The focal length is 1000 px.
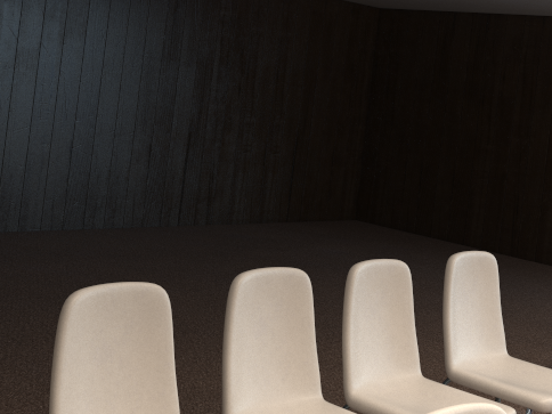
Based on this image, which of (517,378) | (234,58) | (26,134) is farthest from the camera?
(234,58)

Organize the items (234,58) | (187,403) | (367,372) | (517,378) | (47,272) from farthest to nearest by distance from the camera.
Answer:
(234,58), (47,272), (187,403), (517,378), (367,372)

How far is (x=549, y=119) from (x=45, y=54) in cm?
490

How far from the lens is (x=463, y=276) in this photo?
4.11m

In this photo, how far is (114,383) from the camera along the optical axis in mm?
2854

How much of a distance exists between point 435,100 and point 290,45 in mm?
1728

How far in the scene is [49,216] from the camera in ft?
28.5

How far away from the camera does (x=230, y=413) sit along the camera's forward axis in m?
3.12

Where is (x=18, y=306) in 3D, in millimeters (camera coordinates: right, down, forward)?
(-1509, 568, 6099)

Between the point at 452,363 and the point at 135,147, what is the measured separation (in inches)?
225

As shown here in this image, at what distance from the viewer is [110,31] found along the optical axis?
8.76 metres

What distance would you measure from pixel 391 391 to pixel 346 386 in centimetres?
22

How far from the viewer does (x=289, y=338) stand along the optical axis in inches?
133

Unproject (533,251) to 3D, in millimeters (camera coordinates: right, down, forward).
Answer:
(2564, 438, 10003)

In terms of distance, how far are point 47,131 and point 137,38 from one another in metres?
1.20

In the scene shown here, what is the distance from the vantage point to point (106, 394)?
2832mm

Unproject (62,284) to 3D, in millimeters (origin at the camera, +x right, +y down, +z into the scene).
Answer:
(-1401, 494, 6777)

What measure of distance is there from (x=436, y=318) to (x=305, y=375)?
3.74m

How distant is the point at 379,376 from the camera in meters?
3.67

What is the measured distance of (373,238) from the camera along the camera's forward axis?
33.9 feet

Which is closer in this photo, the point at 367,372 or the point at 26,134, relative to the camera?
the point at 367,372

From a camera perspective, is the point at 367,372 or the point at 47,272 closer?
the point at 367,372

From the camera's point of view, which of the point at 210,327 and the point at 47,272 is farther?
the point at 47,272
